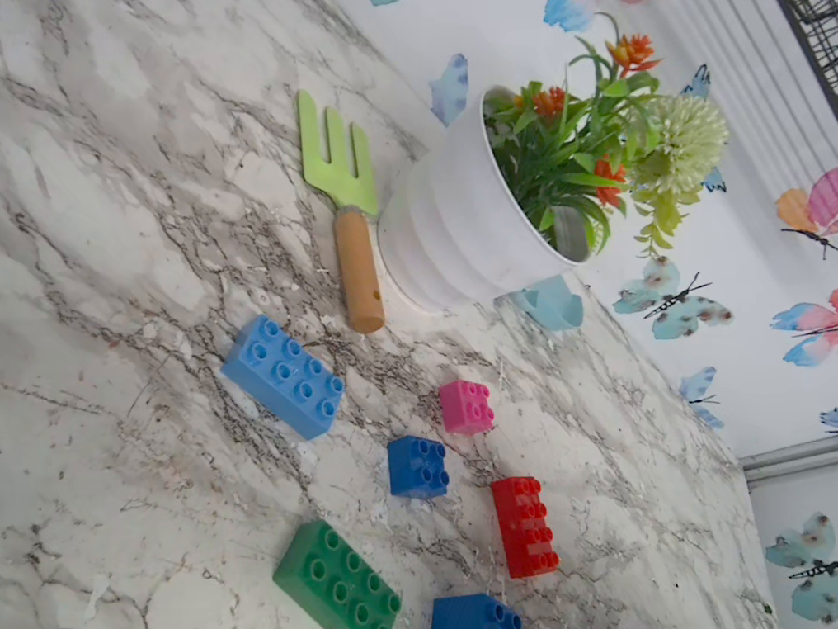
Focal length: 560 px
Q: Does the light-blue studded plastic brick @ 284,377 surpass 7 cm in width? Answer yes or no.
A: No.
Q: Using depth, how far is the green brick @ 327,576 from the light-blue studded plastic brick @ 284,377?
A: Approximately 9.4 cm.
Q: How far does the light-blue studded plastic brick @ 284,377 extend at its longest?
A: Approximately 6.6 cm.
